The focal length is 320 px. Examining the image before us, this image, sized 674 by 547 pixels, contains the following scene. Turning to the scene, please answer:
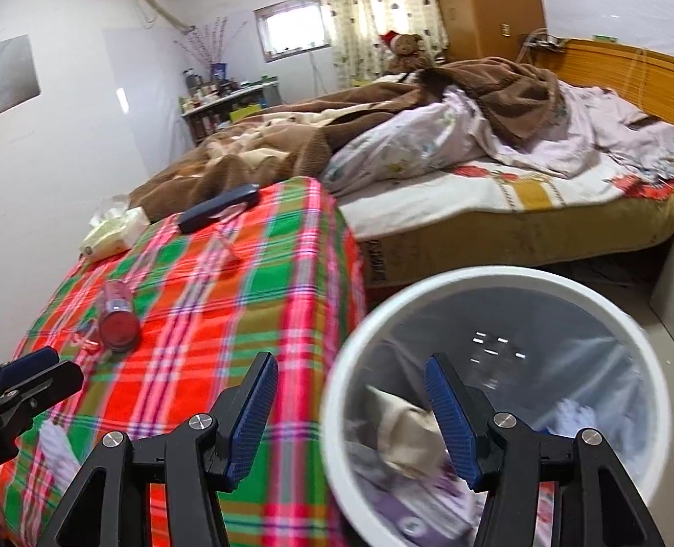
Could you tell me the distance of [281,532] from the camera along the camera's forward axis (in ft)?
0.421

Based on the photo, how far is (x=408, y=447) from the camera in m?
0.144

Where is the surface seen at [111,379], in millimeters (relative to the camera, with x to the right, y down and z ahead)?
(-232, 105, 247)

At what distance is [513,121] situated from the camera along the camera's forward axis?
0.714m

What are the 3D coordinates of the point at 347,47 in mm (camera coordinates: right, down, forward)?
(66, -1834, 2069)

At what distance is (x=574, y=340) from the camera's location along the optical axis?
20.4 centimetres

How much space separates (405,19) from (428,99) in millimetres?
1937

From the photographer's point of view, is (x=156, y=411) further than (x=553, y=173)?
No

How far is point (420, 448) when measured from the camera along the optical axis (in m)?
0.140

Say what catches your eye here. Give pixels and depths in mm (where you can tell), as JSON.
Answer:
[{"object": "wooden headboard", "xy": [647, 80]}, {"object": "teddy bear", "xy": [409, 53], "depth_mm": 2026}, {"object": "unmade bed", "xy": [483, 168], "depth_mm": 693}]

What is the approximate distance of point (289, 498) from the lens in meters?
0.145

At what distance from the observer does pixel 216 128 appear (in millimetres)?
2242

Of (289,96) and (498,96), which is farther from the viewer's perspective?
(289,96)

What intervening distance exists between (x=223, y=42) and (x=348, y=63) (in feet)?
3.669

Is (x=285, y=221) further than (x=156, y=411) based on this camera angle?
Yes

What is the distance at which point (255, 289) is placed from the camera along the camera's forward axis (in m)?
0.306

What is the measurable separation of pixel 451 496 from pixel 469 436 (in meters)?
0.118

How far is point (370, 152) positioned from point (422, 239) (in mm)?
222
